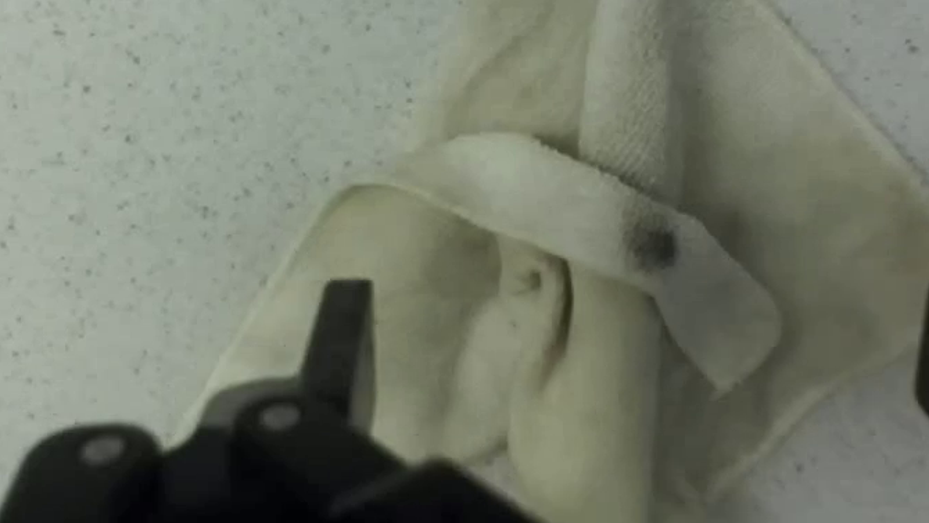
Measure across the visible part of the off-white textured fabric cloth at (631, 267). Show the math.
Actual span ≈ 16.1 cm
Edges: (418, 122), (821, 397)
Span in pixels = √((821 - 418)² + (397 - 122)²) = 488 px
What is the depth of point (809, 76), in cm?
29.9
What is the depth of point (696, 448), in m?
0.339
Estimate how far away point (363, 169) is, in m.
0.305
